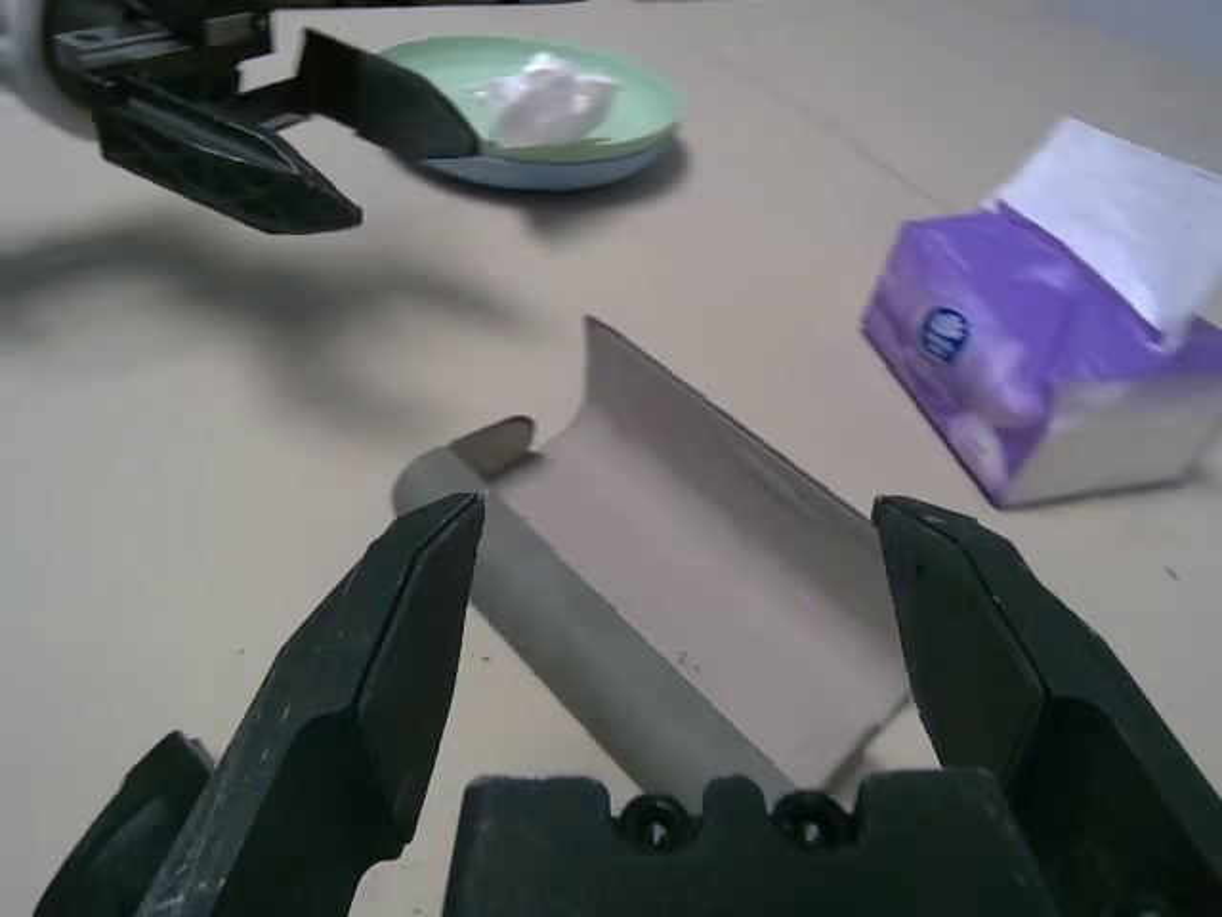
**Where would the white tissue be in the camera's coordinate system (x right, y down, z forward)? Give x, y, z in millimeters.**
(-21, -168, 357)

